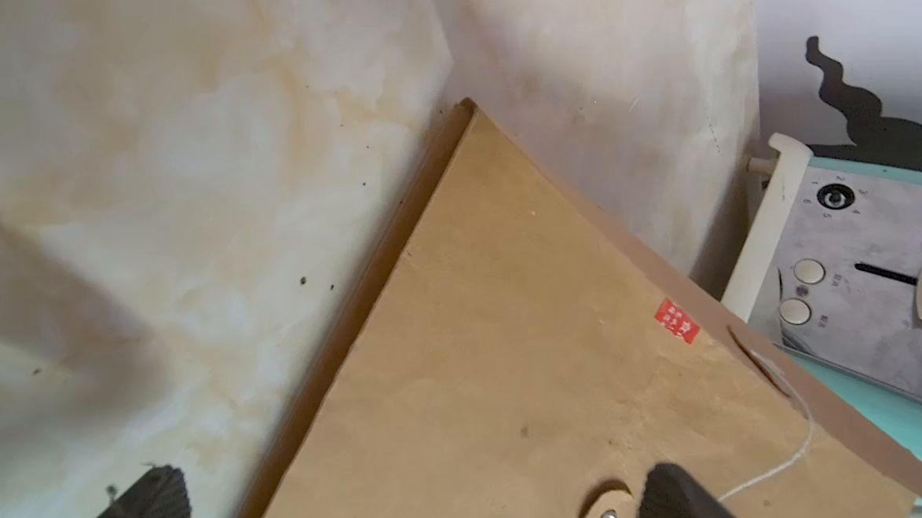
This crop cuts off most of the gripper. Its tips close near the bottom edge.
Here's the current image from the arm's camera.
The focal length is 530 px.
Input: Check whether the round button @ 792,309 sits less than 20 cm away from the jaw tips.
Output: No
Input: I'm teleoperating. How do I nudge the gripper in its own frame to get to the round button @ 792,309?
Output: Right: 22.7 cm, down: 10.6 cm, forward: 18.8 cm
